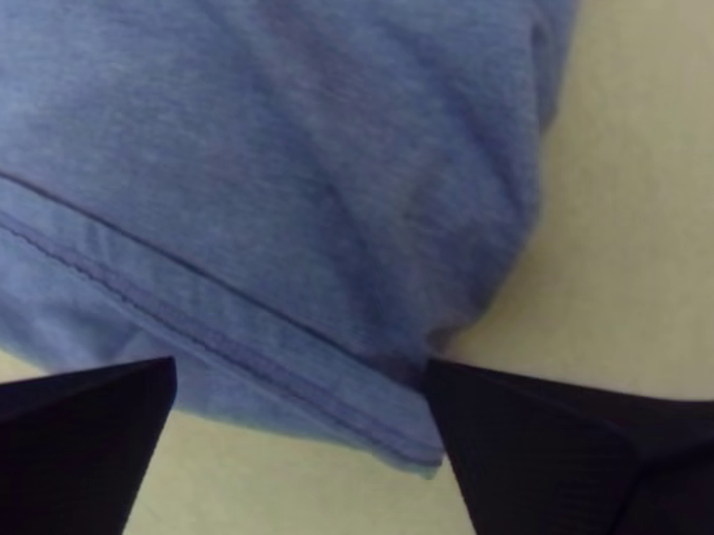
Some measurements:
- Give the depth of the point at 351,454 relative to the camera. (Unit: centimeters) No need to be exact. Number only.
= 16
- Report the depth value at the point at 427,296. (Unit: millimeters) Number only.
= 125
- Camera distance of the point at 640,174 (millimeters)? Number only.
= 132
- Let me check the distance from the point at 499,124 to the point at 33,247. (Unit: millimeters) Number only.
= 157
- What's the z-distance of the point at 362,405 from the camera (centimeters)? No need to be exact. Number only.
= 13
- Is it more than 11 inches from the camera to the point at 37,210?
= no
